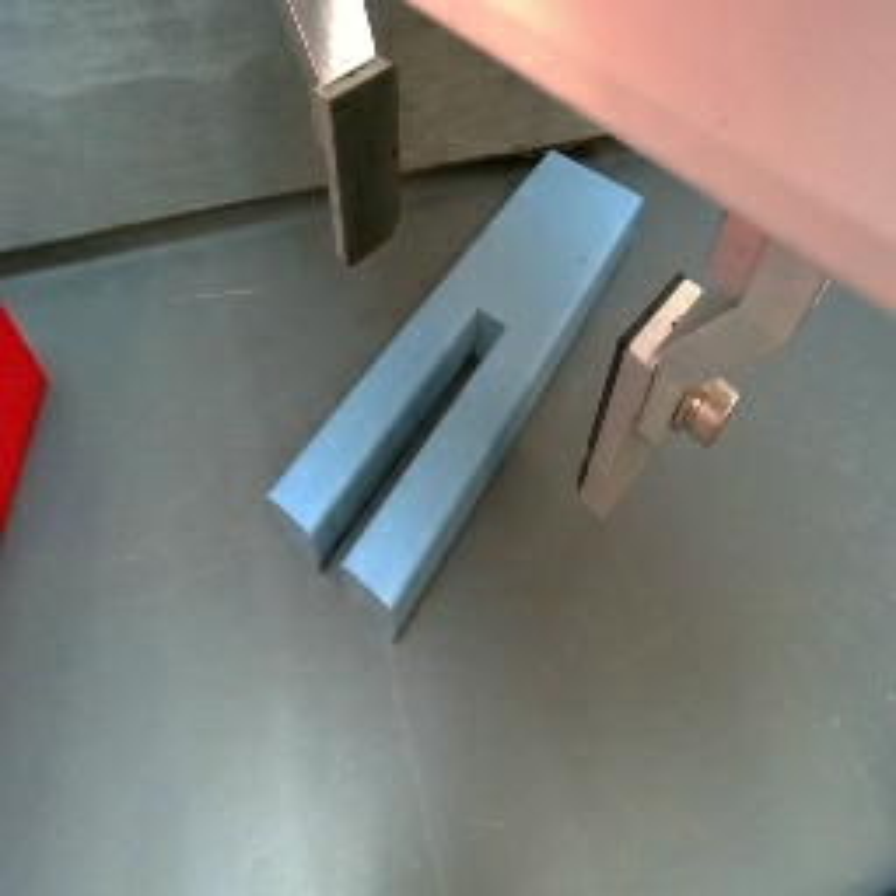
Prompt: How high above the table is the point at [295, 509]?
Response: 1.5 centimetres

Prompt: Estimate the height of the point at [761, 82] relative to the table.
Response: 10.4 centimetres

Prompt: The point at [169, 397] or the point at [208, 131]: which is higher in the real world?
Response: the point at [208, 131]

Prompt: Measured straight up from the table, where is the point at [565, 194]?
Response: 1.5 centimetres

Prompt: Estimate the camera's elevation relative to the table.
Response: 13.1 centimetres

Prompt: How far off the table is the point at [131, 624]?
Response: 0.0 centimetres

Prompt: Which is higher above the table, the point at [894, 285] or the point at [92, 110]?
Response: the point at [894, 285]

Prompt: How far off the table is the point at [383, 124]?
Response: 5.6 centimetres

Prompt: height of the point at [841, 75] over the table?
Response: 10.6 centimetres

